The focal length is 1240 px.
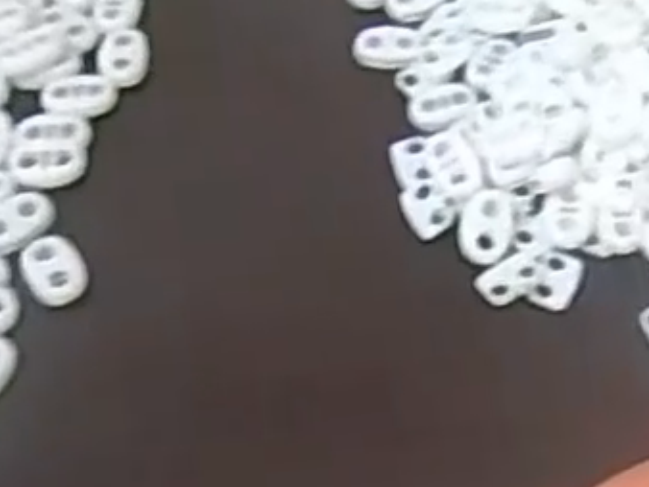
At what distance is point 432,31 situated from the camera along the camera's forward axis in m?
0.407

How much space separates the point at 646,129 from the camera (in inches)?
14.23

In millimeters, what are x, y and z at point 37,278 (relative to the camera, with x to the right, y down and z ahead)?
(-80, 10, 359)

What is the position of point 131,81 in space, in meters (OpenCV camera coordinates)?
(-0.062, -0.052, 0.404)

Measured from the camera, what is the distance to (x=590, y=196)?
1.195ft

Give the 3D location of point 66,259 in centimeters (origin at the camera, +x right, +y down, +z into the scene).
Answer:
(-7.3, 0.4, 36.4)

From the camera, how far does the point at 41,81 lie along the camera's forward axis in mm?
401

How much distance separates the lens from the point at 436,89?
0.397 m

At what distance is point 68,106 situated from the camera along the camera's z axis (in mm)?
395

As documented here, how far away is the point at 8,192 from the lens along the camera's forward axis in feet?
1.235

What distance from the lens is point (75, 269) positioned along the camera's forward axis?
1.190 ft

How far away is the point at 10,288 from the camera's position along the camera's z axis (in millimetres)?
359
